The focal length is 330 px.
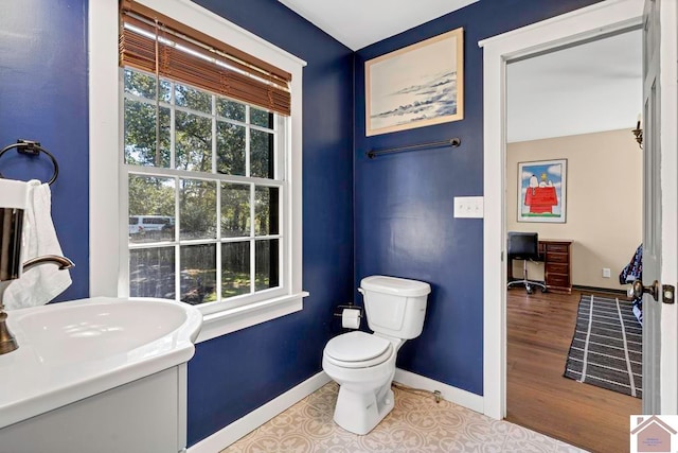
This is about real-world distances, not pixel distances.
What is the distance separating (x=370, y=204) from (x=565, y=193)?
417 cm

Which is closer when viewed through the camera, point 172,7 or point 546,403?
point 172,7

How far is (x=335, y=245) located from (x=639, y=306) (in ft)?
10.4

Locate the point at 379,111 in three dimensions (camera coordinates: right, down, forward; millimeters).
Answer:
(286, -803, 2301)

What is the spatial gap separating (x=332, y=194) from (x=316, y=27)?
1078 mm

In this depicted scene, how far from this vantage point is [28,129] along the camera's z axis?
108 centimetres

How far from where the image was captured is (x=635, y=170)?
452cm

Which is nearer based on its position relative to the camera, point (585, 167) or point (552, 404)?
point (552, 404)

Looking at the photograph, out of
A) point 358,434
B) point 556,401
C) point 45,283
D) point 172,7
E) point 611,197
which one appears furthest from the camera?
point 611,197

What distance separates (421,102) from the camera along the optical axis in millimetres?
2117

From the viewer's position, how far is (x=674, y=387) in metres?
0.84

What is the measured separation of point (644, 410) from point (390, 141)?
185 centimetres

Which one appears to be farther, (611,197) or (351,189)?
(611,197)

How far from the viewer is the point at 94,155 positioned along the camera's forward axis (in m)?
1.21

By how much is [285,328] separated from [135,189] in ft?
3.58

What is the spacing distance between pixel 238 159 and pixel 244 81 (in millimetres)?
399

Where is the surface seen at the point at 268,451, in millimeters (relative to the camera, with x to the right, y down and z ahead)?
(-343, 1094, 1598)

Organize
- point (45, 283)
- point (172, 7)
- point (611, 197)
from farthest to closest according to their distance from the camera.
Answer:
point (611, 197)
point (172, 7)
point (45, 283)

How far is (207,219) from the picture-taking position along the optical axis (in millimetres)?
1632

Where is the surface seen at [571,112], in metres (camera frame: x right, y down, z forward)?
(2.84, -1.38, 4.00)

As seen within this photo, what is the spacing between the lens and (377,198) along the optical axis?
2354 millimetres

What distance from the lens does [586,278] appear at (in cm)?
491

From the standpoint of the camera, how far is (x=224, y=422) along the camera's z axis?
1620mm
